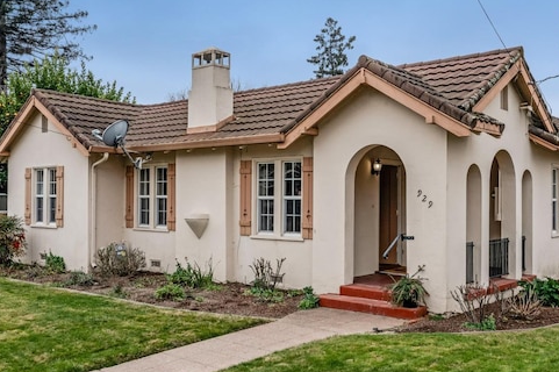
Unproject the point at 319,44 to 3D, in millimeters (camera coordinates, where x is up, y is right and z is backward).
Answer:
(11997, 3376, -48065)

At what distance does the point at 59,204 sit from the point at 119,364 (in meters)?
9.03

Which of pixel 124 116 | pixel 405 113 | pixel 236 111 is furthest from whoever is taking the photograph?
pixel 124 116

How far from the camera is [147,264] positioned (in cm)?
1478

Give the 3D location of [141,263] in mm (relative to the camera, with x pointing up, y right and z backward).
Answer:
(-1973, -3519, -14713)

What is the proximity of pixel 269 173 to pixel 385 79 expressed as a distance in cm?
387

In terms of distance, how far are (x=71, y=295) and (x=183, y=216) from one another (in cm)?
303

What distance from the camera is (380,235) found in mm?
12690

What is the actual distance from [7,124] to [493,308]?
692 inches

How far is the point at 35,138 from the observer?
53.9ft

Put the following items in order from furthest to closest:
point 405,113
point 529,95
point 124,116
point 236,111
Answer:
point 124,116 → point 236,111 → point 529,95 → point 405,113

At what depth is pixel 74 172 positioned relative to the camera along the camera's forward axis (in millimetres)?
14969

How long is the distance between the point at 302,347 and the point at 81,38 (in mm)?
30325

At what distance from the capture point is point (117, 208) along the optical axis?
15.2 meters

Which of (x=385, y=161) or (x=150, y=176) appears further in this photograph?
(x=150, y=176)

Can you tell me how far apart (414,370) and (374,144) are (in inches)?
189

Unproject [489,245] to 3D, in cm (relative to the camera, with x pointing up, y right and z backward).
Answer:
(-123, 433, -1145)

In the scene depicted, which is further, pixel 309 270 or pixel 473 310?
pixel 309 270

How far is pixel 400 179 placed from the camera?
1242 cm

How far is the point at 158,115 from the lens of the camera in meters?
16.5

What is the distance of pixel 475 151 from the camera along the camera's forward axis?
32.2ft

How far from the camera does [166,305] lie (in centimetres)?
1085
